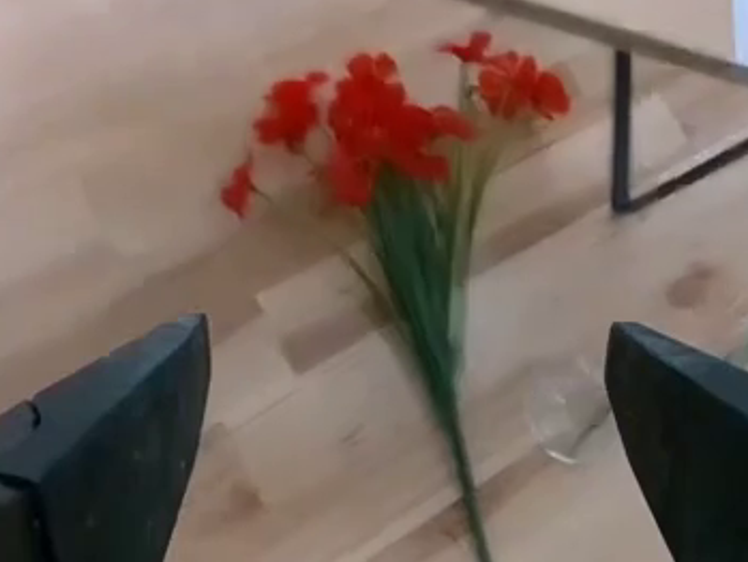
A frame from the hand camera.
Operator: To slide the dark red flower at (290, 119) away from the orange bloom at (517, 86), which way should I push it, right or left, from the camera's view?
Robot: left
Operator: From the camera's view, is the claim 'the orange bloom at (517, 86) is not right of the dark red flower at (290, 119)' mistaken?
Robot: yes
